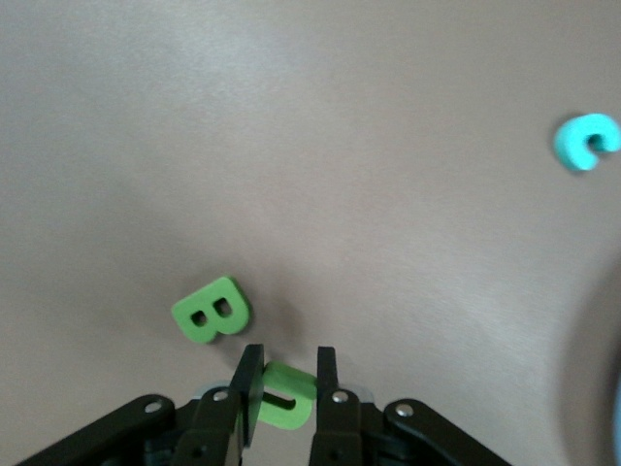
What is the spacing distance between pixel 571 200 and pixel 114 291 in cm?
21.8

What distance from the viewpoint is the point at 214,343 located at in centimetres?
17.7

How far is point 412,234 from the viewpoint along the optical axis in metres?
0.18

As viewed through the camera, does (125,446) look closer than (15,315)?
Yes

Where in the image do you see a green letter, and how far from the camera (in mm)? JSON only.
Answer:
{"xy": [287, 396], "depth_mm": 166}

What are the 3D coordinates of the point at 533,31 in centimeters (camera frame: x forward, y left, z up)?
(16.9, -9.9, 9.3)

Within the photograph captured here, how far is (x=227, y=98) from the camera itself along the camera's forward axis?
16.7cm

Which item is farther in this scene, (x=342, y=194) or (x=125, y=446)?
(x=342, y=194)

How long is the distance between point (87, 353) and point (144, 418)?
0.299 feet

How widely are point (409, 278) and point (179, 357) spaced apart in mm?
115

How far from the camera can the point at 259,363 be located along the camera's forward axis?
0.15 m

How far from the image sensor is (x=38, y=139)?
16.5 centimetres

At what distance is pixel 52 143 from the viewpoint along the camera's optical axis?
16.6 cm

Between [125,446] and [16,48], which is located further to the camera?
[16,48]

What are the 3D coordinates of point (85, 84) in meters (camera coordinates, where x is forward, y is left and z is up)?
(0.164, 0.100, 0.067)

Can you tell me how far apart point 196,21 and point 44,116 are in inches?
3.12

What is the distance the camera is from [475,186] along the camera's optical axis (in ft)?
0.57

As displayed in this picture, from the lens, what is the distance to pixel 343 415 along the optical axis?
0.358ft
